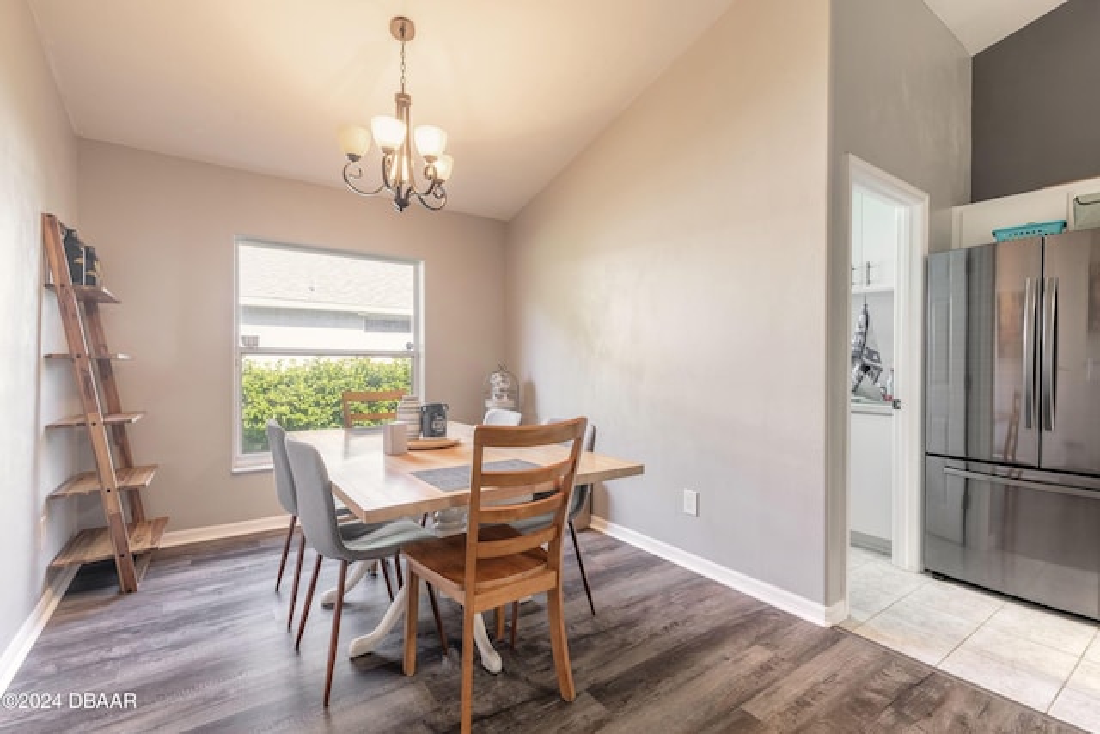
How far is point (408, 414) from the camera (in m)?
2.490
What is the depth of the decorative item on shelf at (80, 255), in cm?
248.3
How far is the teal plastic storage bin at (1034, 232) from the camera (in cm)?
266.9
